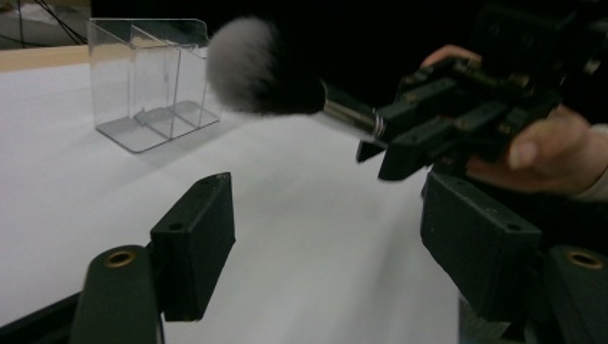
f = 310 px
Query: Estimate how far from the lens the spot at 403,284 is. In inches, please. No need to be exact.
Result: 11 inches
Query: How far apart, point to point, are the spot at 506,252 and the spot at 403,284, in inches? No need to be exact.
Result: 9 inches
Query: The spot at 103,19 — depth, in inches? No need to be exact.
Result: 10 inches
